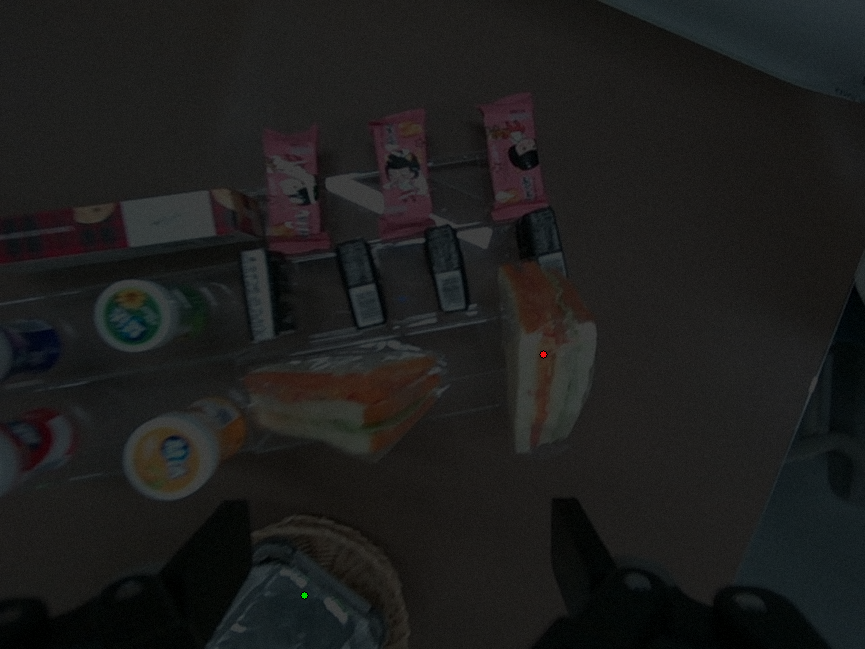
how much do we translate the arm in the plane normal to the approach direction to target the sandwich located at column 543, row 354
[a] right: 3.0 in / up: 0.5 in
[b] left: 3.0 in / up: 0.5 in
a
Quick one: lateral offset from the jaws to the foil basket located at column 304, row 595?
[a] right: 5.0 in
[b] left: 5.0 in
b
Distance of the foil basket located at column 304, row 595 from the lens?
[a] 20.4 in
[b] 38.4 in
a
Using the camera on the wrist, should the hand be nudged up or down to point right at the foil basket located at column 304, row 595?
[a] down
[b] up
a
